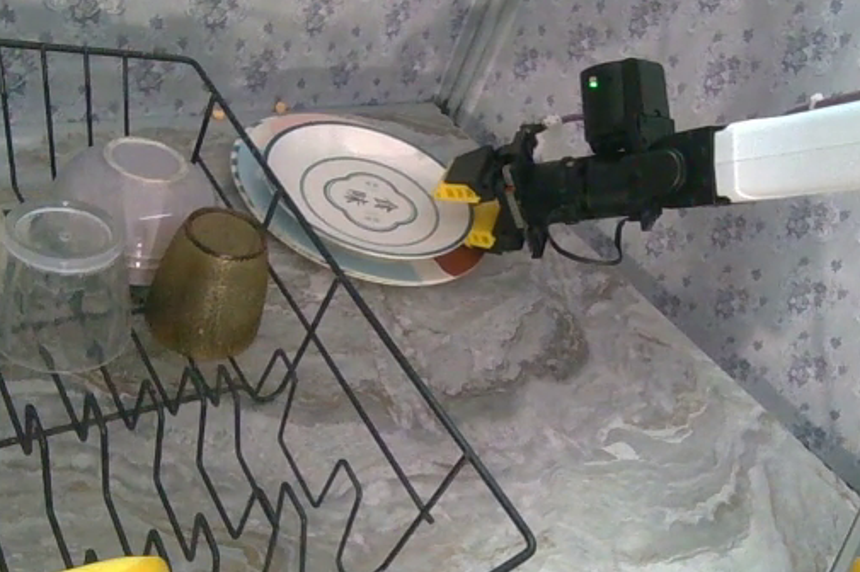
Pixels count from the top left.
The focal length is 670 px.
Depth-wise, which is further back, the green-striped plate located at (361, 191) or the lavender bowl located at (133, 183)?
The green-striped plate, by depth.

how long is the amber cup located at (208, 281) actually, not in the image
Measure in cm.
Around 9.7 cm, longest side.

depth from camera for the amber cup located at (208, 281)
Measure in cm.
Its depth is about 40.2 cm.

